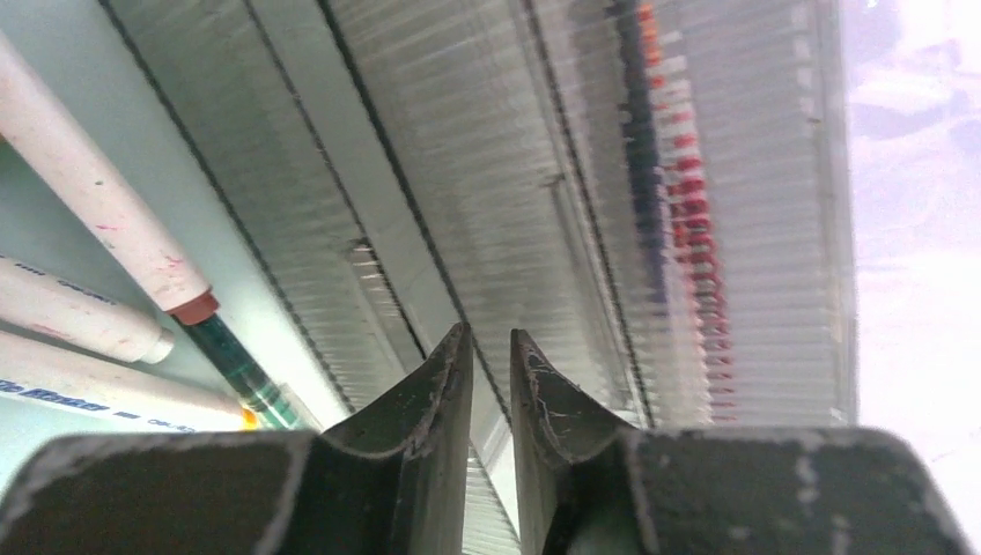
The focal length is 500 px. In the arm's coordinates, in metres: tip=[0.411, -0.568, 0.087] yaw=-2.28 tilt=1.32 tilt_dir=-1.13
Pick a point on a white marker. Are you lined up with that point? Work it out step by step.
White marker: at (49, 305)
Spot straight below the gripper: (405, 343)
Error right in the picture ≈ -0.088 m
Error up in the picture ≈ 0.003 m
Picture right, in the arm's axes = (cos(yaw), sin(yaw)) = (cos(-2.28), sin(-2.28)) = (-0.651, -0.759)
Picture up, in the arm's axes = (-sin(yaw), cos(yaw)) = (0.759, -0.651)
Move = error right · picture right + error up · picture up = -0.088 · (-0.651, -0.759) + 0.003 · (0.759, -0.651) = (0.060, 0.065) m
New position = tip + move = (0.411, -0.568) + (0.060, 0.065) = (0.471, -0.503) m
Length of the move = √(0.060² + 0.065²) = 0.088 m
Lined up (within 0.02 m)? 0.088 ≥ 0.02, so no
